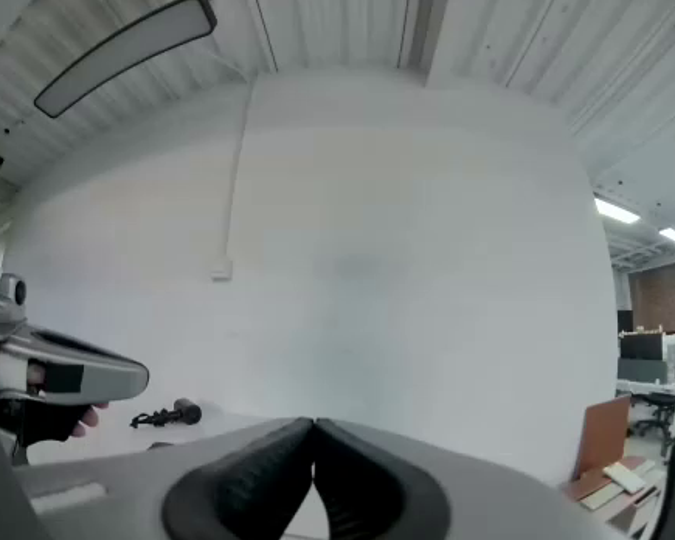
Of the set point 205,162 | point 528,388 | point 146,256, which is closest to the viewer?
point 528,388

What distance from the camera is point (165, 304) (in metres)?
0.878

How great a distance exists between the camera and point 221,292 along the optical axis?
884 millimetres

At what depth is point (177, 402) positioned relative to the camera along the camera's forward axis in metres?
0.627

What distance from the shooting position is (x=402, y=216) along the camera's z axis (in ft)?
3.096

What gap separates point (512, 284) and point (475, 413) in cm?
53.6

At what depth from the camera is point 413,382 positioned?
0.775 meters

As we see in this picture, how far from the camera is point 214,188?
1.016 metres

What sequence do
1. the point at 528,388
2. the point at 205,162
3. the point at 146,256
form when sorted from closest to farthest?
the point at 528,388
the point at 146,256
the point at 205,162

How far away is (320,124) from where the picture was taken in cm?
108.9

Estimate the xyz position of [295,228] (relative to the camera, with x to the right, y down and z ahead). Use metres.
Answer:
(-0.168, -0.169, 0.943)

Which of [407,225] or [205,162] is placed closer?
[407,225]

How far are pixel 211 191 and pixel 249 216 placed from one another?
0.261m

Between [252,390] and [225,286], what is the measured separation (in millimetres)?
432

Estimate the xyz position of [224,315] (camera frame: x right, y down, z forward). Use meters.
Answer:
(-0.454, 0.176, 0.858)

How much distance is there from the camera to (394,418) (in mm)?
741

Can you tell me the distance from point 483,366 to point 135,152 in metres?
2.195

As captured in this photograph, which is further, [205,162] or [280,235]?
[205,162]

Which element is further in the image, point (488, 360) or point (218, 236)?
point (218, 236)

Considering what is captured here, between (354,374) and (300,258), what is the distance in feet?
1.599

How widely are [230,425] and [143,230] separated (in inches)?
41.11

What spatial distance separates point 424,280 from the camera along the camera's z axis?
0.874 meters

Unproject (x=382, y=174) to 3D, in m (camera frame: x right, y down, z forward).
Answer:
(0.196, -0.416, 1.000)
